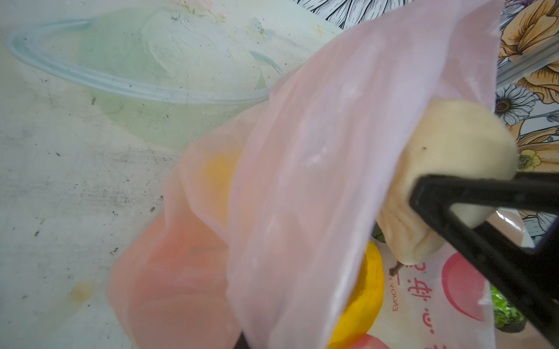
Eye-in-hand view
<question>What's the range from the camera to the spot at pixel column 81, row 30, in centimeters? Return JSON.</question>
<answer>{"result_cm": 19.1}</answer>
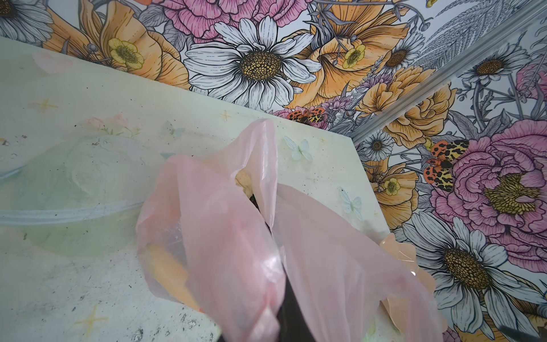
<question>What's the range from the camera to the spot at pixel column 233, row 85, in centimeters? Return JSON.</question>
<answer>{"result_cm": 51.6}</answer>
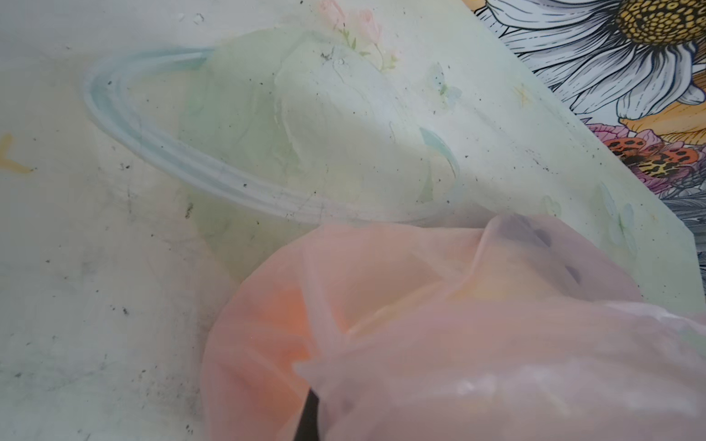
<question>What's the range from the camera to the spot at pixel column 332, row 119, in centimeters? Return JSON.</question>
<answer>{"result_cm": 22.3}</answer>
